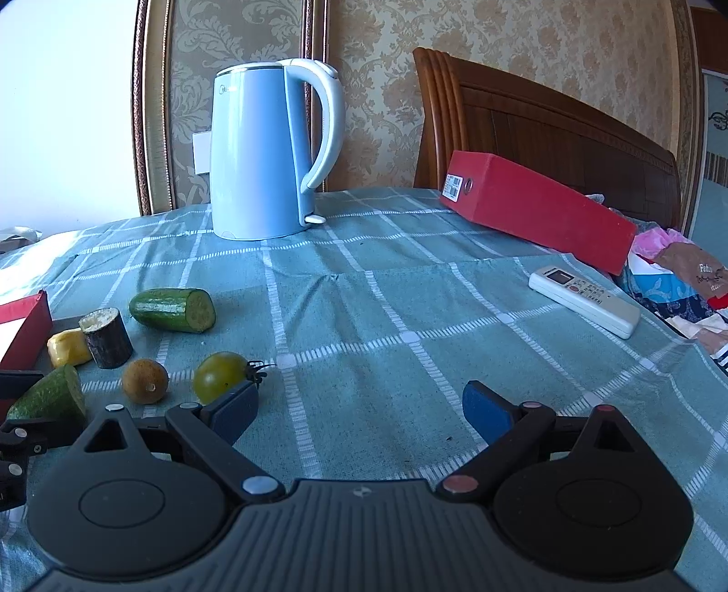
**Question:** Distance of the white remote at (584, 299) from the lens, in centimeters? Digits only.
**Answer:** 27.1

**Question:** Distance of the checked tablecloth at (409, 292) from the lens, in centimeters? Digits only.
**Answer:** 30.1

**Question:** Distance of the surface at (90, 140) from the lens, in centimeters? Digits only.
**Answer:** 50.0

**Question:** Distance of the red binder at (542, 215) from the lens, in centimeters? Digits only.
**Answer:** 40.8

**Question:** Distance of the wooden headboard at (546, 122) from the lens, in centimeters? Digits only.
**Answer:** 80.8

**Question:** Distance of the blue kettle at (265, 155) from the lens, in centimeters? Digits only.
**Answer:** 37.9

